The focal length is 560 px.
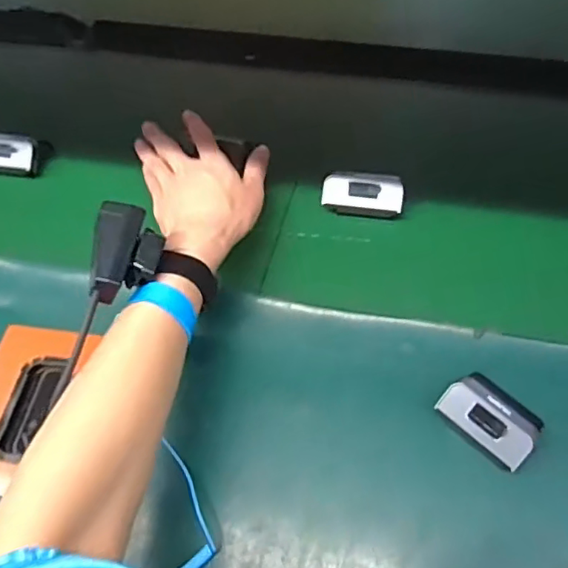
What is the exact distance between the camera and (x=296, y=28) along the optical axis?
1154 mm

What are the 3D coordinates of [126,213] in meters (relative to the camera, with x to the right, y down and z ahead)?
(-0.110, -0.047, 0.435)

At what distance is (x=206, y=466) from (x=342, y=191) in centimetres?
27.5

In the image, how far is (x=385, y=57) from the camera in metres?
0.73

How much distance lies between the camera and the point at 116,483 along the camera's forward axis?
339mm

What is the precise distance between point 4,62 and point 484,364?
696 millimetres

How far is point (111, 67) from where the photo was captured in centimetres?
74.0

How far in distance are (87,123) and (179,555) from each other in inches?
21.89

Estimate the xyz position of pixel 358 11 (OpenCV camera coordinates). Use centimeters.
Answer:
(15.5, -52.0, 113.6)

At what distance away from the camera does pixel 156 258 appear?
0.43m

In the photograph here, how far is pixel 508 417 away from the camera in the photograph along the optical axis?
38.5cm

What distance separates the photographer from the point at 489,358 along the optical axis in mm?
430

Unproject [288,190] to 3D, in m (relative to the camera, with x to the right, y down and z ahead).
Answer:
(0.010, -0.091, 0.587)

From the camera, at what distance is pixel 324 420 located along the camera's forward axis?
0.44 metres

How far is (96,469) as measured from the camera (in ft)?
1.11
